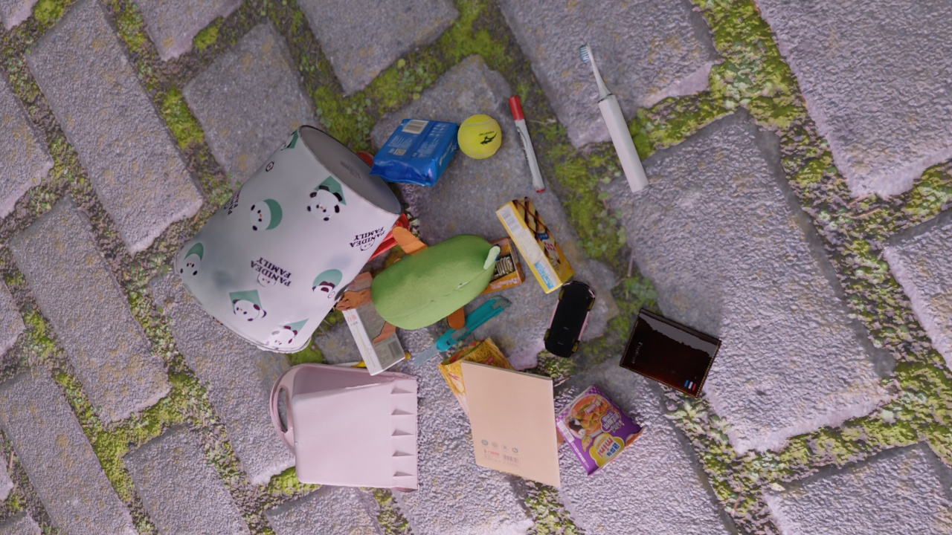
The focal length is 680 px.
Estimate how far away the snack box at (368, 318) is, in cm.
109.4
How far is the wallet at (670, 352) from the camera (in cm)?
99.0
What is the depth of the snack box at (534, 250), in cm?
99.3
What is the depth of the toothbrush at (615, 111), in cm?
95.4
